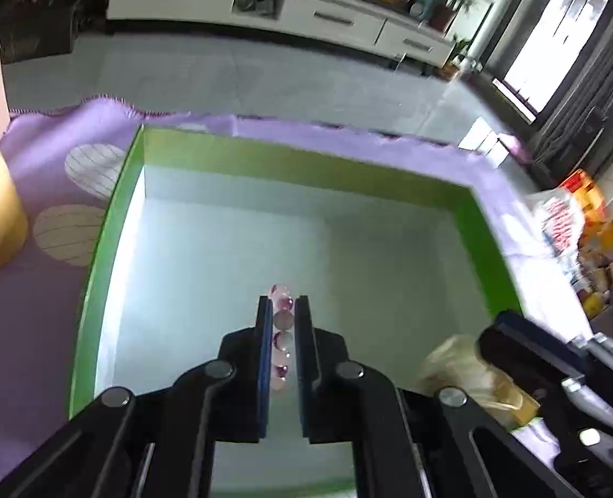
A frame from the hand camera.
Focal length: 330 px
Which is nearer in depth, the surface at (460,47) or the surface at (60,251)? Answer: surface at (60,251)
Guess how far the surface at (265,244) is from the lens. Report lengths in metres. Answer: 0.254
Compute the depth of the surface at (447,177) in camera coordinates. Report lengths in metres. Answer: 0.415
What's the distance from my viewpoint to the surface at (437,226) (metres)? Answer: 0.312
What depth would a depth sensor at the camera report for the surface at (498,125) (metres)? Answer: 2.031
For this image, determine the depth of the surface at (467,68). Report lengths in metres. Answer: 2.217
What's the length of the vector from the surface at (460,47) to the surface at (467,68) (metres)? Answer: 0.313
Please determine how far apart the surface at (265,244) and the surface at (60,251) are. Report lengths in metres. Answer: 0.157
